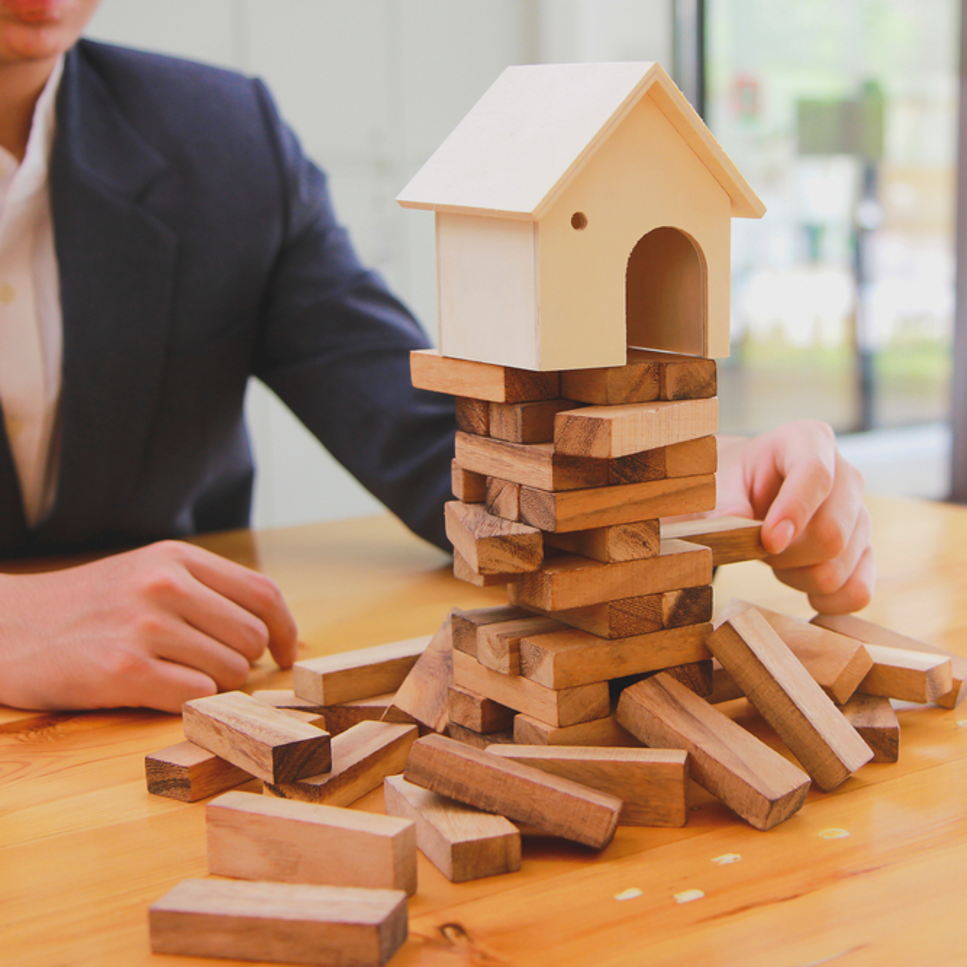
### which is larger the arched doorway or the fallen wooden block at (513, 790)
the fallen wooden block

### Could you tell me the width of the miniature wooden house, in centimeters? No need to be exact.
about 10 centimetres

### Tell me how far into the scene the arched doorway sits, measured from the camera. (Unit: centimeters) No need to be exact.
about 67 centimetres

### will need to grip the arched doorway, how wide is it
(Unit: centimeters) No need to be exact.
about 3 centimetres

